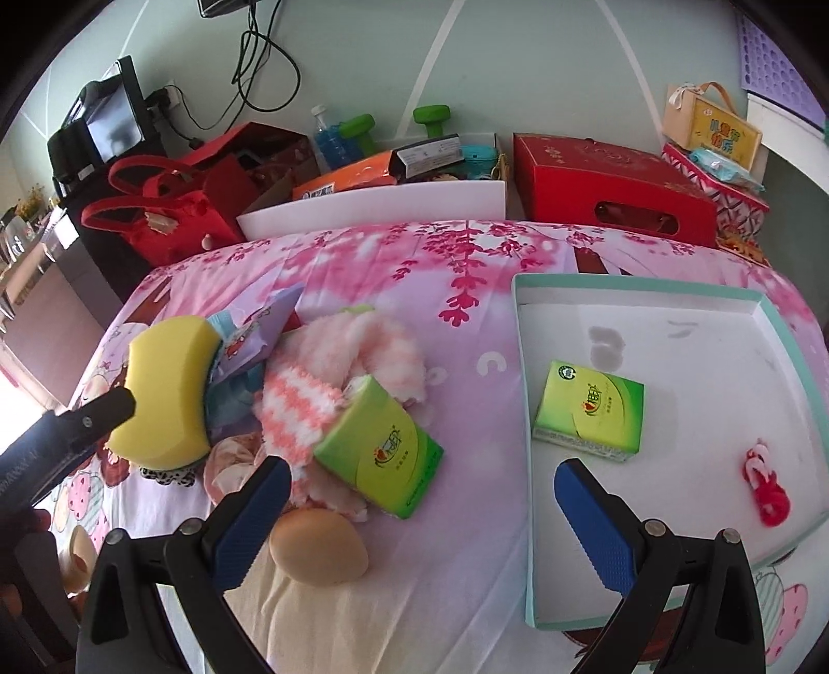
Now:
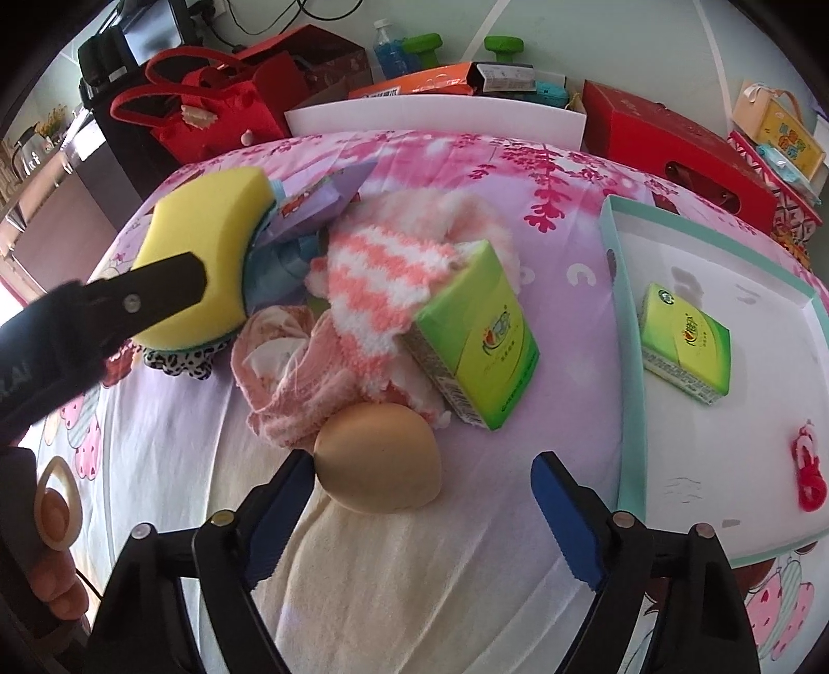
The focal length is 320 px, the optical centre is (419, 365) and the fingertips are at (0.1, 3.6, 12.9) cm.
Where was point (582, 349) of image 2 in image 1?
[488, 437]
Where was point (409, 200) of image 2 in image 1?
[324, 331]
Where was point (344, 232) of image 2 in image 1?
[274, 371]
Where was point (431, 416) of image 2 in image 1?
[348, 515]
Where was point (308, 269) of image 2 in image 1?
[253, 400]
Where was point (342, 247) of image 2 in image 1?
[271, 387]
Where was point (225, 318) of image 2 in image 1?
[194, 450]
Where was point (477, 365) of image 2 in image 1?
[373, 478]
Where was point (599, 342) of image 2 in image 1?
[506, 428]
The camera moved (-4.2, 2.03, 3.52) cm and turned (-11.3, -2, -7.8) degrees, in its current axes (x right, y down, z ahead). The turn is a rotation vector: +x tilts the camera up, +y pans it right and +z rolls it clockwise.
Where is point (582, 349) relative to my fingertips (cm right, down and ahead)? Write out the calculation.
Same point in image 1: (488, 437)
Lens distortion: too large to triangulate
Estimated depth ≈ 15.2 cm
Right of the camera ≈ 8.5 cm
Down from the camera ≈ -0.9 cm
From the fingertips = (right, down, depth) − fingertips = (8.5, -0.9, 15.2) − (0.1, 3.6, 12.9) = (8.4, -4.5, 2.3) cm
Would the fingertips close on that exact spot? no
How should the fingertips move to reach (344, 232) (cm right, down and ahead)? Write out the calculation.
Same point in image 1: (274, 371)
Lens distortion: too large to triangulate
Estimated depth ≈ 13.6 cm
Right of the camera ≈ -3.5 cm
Down from the camera ≈ -6.2 cm
From the fingertips = (right, down, depth) − fingertips = (-3.5, -6.2, 13.6) − (0.1, 3.6, 12.9) = (-3.6, -9.8, 0.7) cm
Would the fingertips close on that exact spot? no
